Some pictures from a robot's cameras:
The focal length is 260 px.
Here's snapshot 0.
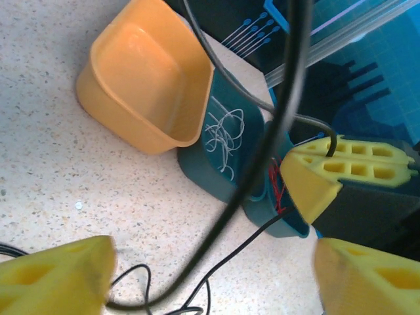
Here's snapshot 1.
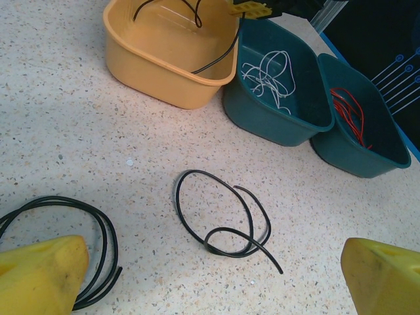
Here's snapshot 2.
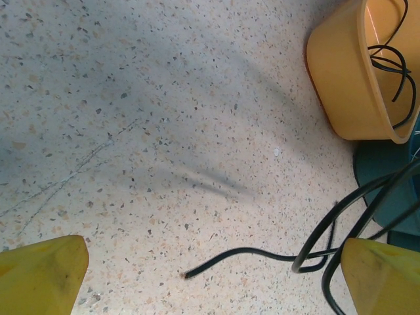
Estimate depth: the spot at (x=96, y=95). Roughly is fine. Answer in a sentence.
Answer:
The z-distance from the camera to the spot at (x=96, y=95) is 148 millimetres.
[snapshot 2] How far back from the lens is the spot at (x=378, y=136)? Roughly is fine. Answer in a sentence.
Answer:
From where the picture was taken, the spot at (x=378, y=136) is about 273 millimetres away.
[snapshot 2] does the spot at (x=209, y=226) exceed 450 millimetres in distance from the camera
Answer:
no
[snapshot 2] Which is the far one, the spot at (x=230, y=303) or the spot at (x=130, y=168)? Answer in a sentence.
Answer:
Seen from the camera, of the spot at (x=230, y=303) and the spot at (x=130, y=168) the further one is the spot at (x=230, y=303).
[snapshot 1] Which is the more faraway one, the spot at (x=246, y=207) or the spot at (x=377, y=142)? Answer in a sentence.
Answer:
Of the two, the spot at (x=246, y=207) and the spot at (x=377, y=142), the farther is the spot at (x=377, y=142).
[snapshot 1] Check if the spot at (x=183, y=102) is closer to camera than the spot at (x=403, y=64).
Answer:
yes
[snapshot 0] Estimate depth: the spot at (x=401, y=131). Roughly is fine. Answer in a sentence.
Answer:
Along the camera's viewing axis, the spot at (x=401, y=131) is 670 millimetres out.
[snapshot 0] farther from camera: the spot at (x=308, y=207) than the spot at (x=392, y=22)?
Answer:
no
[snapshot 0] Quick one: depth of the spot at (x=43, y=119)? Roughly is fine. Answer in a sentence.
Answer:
The spot at (x=43, y=119) lies at roughly 263 millimetres from the camera.
